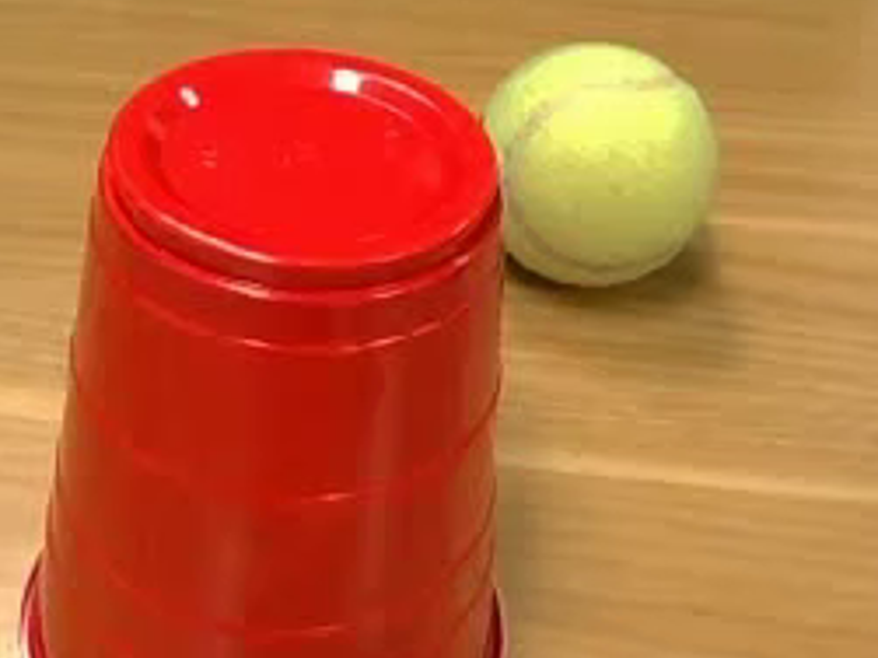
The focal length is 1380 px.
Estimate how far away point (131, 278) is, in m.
0.20
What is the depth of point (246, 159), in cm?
20.8
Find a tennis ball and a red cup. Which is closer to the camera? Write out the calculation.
Tennis ball: at (603, 134), depth ≈ 34.4 cm
Red cup: at (260, 603), depth ≈ 21.5 cm
Compare the depths: 21.5 < 34.4
Closer: red cup
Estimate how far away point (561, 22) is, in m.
0.51
